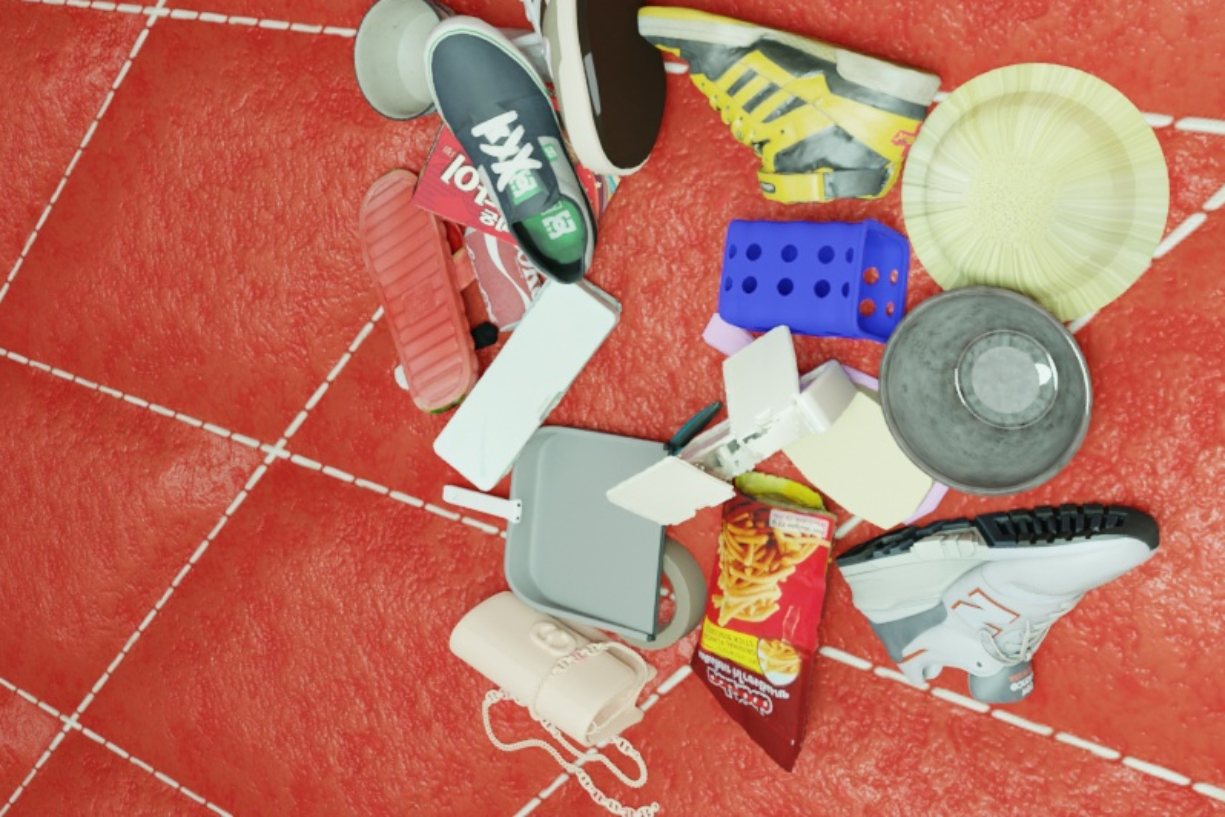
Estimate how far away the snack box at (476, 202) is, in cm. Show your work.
Edges: (421, 169), (596, 218)
Physical size across the line of sight ≈ 15.3 cm
Apparent size = √((596 − 421)² + (218 − 169)²) = 182 px
Focal length ≈ 1410 px
Distance from the camera = focal length × physical size / apparent size = 1410 × 15.3 / 182 = 118.5 cm
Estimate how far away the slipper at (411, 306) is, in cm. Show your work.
Edges: (383, 174), (453, 406)
Physical size across the line of sight ≈ 22.5 cm
Apparent size = √((453 − 383)² + (406 − 174)²) = 242 px
Distance from the camera = focal length × physical size / apparent size = 1410 × 22.5 / 242 = 131.1 cm
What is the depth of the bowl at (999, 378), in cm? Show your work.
Edges: (880, 393), (1092, 393)
Physical size across the line of sight ≈ 15.0 cm
Apparent size = 1092 − 880 = 212 px
Distance from the camera = focal length × physical size / apparent size = 1410 × 15.0 / 212 = 99.8 cm
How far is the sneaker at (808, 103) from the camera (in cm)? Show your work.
Edges: (638, 13), (934, 101)
Physical size across the line of sight ≈ 23.4 cm
Apparent size = √((934 − 638)² + (101 − 13)²) = 309 px
Distance from the camera = focal length × physical size / apparent size = 1410 × 23.4 / 309 = 106.8 cm
